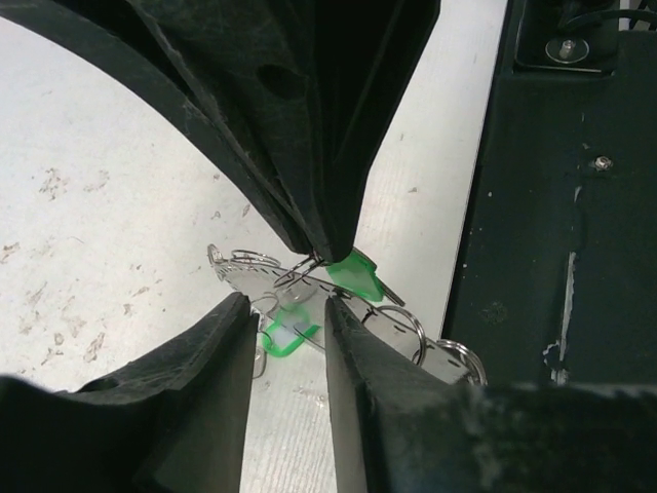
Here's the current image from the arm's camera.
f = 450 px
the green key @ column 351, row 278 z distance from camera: 162 mm.
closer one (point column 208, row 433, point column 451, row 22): Point column 208, row 433.
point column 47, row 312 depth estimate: 322 mm.
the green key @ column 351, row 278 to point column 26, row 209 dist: 350 mm.
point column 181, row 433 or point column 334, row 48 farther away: Point column 334, row 48.
